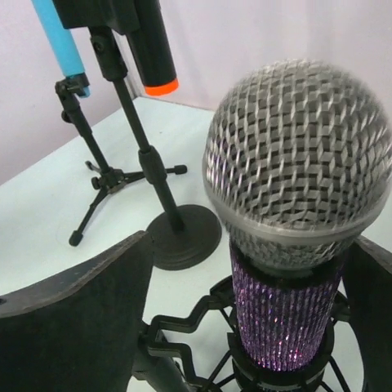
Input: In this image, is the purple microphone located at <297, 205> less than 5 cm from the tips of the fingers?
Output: No.
